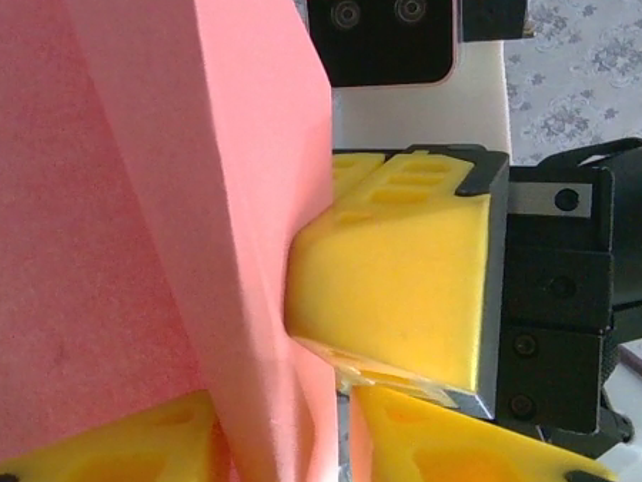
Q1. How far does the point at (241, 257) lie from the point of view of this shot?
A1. 2.6 in

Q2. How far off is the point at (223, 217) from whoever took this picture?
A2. 2.5 in

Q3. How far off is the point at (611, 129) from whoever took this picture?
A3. 23.8 in

